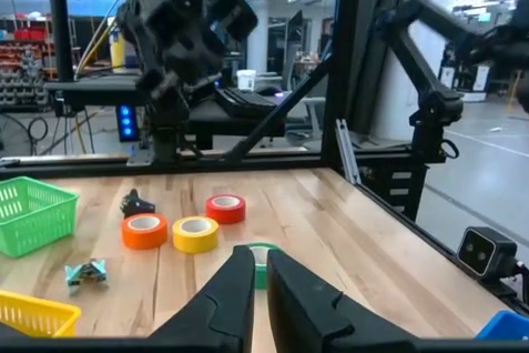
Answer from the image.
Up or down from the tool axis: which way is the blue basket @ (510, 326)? down
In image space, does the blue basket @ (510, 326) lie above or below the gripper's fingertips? below
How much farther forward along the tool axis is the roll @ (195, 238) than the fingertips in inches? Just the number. 12.6
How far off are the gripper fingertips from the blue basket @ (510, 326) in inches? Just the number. 10.1
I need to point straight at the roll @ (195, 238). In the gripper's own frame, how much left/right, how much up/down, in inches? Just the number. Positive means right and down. -2.0, 5.7
